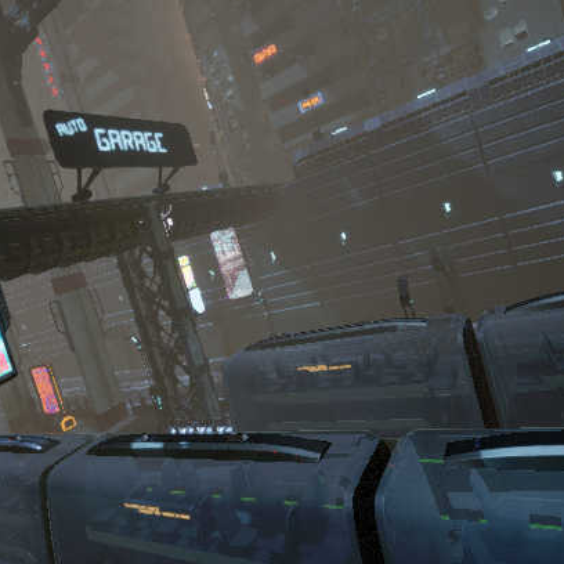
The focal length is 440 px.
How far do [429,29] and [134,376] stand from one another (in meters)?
38.1

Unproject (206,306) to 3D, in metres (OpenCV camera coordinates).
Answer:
(-6.18, 1.89, 34.98)

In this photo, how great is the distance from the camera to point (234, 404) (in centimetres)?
1595

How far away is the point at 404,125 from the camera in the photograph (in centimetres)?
2818

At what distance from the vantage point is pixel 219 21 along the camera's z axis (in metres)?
43.1

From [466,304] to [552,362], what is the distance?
1734cm

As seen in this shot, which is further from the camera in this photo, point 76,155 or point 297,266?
point 297,266

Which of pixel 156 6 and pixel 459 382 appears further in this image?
pixel 156 6

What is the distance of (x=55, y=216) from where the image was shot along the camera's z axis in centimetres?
1718

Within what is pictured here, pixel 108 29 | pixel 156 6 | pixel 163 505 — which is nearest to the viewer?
pixel 163 505

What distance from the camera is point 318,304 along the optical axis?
107ft

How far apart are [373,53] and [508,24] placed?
32.5 feet

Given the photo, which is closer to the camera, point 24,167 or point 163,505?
point 163,505

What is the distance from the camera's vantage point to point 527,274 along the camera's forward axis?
2672cm

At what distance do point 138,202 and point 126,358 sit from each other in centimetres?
2763

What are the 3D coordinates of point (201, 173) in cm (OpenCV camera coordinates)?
(-1118, -1477, 5851)

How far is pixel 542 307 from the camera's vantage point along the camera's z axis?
464 inches

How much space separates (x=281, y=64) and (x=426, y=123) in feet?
60.3

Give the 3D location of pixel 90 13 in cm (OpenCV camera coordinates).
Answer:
(-2336, -3275, 5015)

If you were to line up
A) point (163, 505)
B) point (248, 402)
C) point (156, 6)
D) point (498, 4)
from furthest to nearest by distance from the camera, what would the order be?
point (156, 6), point (498, 4), point (248, 402), point (163, 505)

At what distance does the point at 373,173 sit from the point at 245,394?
60.2 ft

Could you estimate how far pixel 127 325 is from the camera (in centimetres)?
4225

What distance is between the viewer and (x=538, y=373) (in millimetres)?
12631
